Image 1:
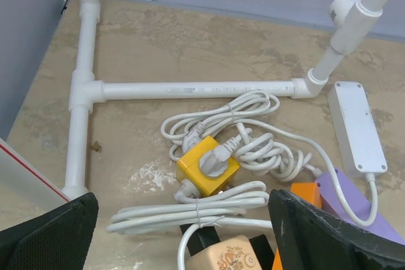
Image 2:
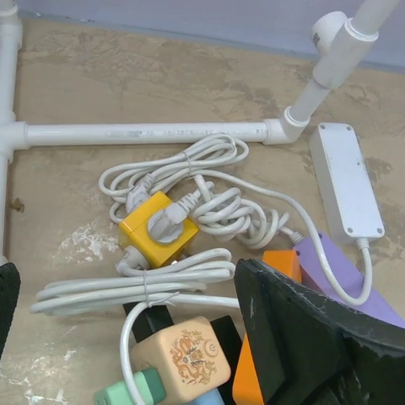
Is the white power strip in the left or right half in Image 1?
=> Right.
